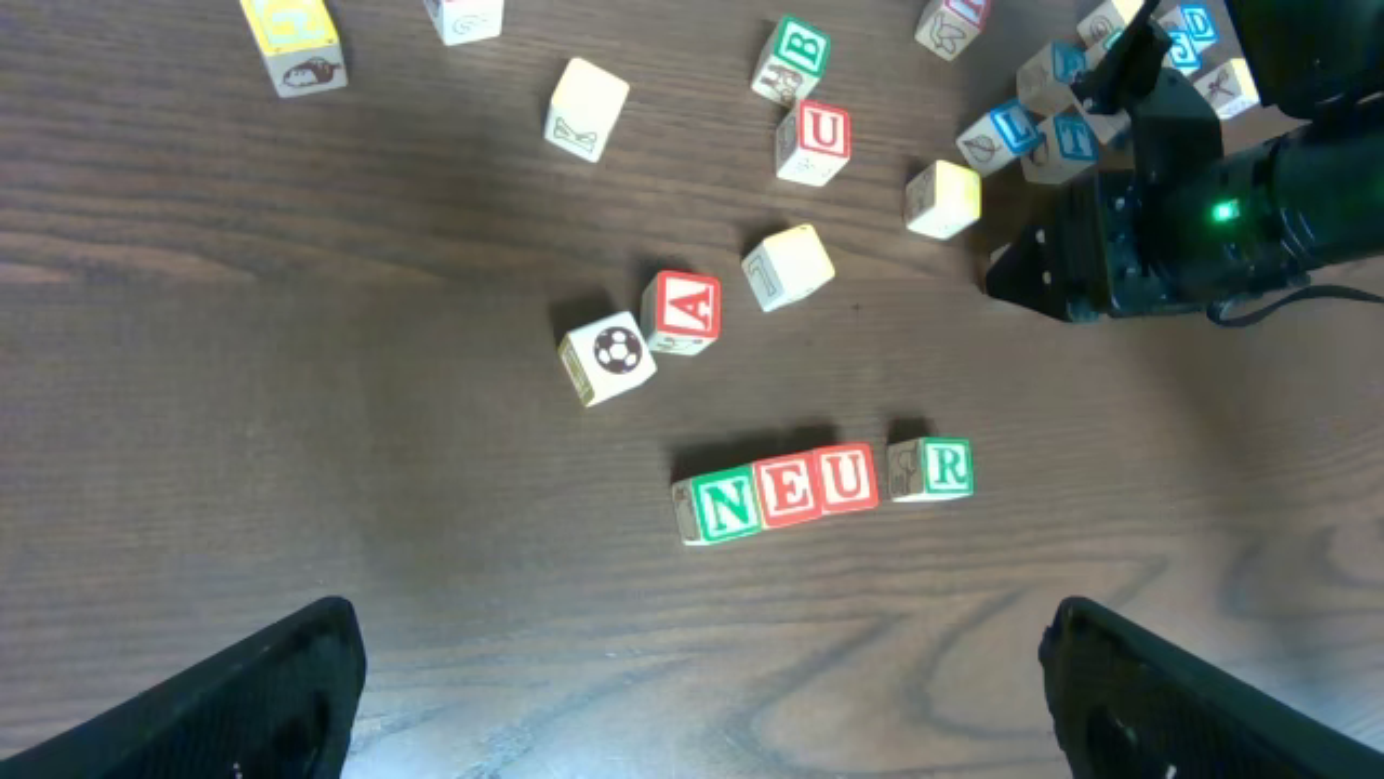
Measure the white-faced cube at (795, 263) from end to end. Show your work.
True span: about 4.0 cm
Opposite edges: (751, 285), (824, 249)
Apparent span = sqrt((824 - 751)^2 + (285 - 249)^2) = 81 px
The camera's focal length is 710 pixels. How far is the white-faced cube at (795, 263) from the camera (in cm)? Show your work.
Depth = focal length * true span / apparent span = 710 * 4.0 / 81 = 35.1 cm
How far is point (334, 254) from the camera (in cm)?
30.3
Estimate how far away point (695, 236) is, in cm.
36.2
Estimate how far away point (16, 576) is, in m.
0.24
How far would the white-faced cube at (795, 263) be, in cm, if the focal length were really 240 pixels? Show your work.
Depth = focal length * true span / apparent span = 240 * 4.0 / 81 = 11.9 cm
